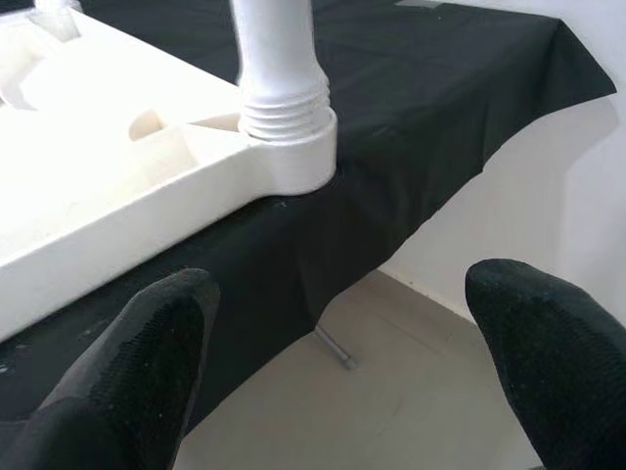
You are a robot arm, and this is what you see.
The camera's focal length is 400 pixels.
- Let me check the distance from point (x=91, y=305) to point (x=296, y=223). (in centimeters) Digits only.
= 12.3
- Let me check the distance from point (x=537, y=339) to point (x=189, y=184). (in centimeters) Digits only.
= 18.5
- Let me check the distance from point (x=567, y=294) to point (x=469, y=50). (in centimeters) Digits only.
= 42.1
- In terms of distance from the camera, does point (x=567, y=294) exceed point (x=189, y=184)? Return a boolean.
= false
- Determine whether point (x=101, y=222) is positioned at a distance of less than 30 cm from the camera. Return a boolean.
= true
- Compare the depth of point (x=469, y=50) and point (x=91, y=305); which is closer to the camera?
= point (x=91, y=305)
